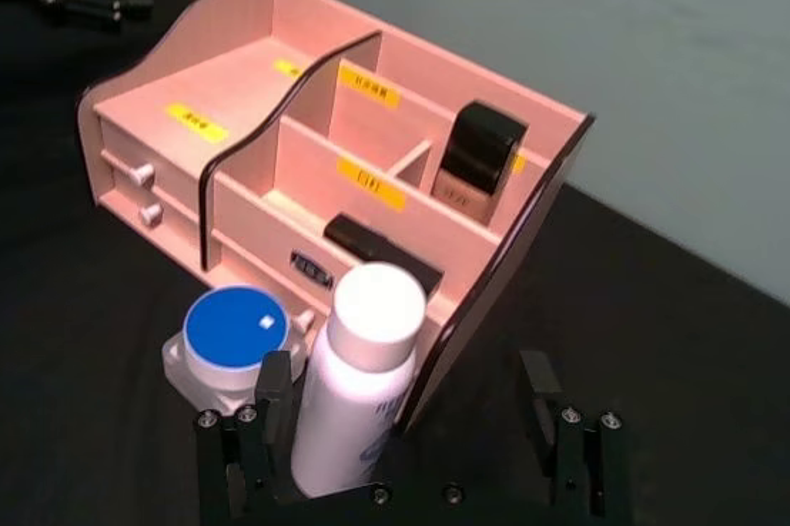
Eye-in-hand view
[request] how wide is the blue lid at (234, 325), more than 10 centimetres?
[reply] no
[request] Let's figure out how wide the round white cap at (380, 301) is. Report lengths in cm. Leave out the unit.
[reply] 3.2
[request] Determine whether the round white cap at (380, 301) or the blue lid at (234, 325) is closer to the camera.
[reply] round white cap
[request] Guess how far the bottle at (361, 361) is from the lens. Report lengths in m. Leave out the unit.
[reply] 0.210
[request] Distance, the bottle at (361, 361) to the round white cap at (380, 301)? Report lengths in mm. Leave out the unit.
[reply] 23
